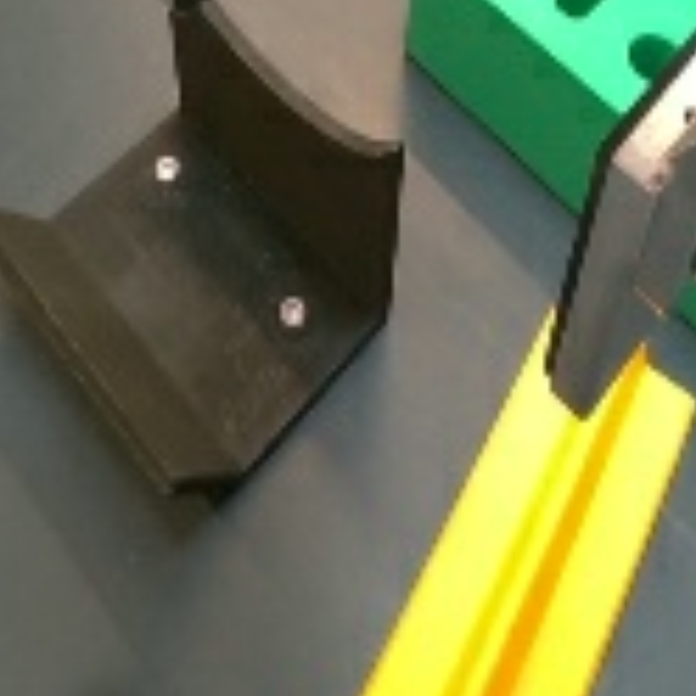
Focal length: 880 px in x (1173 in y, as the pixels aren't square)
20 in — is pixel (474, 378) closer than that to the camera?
yep
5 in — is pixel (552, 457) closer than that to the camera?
nope
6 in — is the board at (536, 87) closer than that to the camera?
nope
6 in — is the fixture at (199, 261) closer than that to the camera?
nope
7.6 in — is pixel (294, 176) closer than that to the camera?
nope
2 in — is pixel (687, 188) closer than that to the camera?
nope
